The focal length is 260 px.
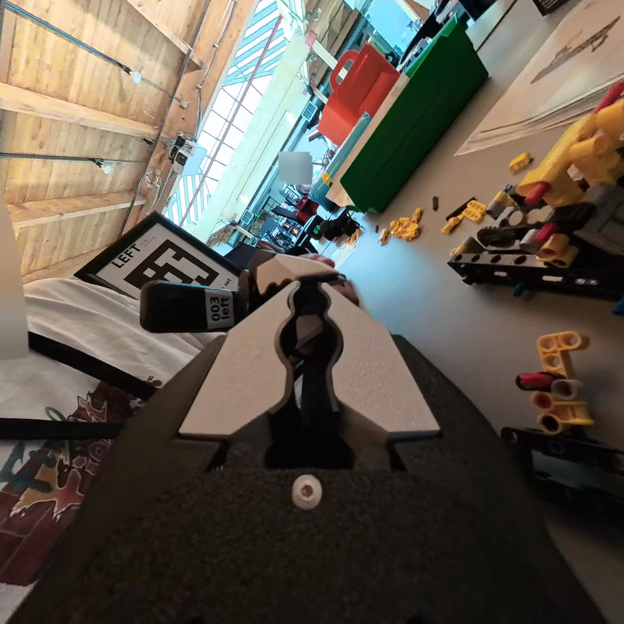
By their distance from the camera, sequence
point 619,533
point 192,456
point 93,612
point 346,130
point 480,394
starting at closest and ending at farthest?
point 93,612, point 192,456, point 619,533, point 480,394, point 346,130

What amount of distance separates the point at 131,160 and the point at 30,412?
18.475 ft

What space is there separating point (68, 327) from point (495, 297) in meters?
0.39

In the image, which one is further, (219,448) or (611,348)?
(611,348)

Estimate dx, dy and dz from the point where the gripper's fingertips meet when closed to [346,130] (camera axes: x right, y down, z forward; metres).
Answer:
(0.172, -0.883, 1.143)

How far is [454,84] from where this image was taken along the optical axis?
1.389ft

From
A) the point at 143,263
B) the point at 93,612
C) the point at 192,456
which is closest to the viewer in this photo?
the point at 93,612

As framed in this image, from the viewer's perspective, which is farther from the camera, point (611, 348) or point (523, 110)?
point (523, 110)

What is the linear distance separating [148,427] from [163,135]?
5651mm

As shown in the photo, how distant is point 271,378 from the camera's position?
78 mm

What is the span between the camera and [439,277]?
242 millimetres

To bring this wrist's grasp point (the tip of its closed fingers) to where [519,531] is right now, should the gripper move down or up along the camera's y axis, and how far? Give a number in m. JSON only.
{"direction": "down", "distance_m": 0.055}

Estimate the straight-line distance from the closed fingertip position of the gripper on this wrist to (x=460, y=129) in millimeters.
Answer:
436

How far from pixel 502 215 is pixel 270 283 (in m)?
0.17

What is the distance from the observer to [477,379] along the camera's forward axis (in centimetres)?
15.6

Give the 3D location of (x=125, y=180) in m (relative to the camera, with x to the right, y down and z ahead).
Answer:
(-3.214, -2.271, 4.523)

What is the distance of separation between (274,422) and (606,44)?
38.9cm

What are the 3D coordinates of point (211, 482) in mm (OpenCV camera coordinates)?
(-20, 33, 51)

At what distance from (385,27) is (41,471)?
6558 mm

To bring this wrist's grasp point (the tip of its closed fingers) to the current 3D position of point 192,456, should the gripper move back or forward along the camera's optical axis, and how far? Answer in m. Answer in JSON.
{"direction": "back", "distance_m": 0.093}

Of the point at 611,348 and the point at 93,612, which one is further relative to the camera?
the point at 611,348

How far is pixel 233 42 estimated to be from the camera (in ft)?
13.25

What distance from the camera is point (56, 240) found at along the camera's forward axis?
12.487 ft

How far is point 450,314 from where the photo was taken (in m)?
0.20

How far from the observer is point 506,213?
7.07 inches

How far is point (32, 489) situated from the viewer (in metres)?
0.17

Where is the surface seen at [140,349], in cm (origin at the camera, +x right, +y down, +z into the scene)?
(-18.9, 4.2, 28.9)
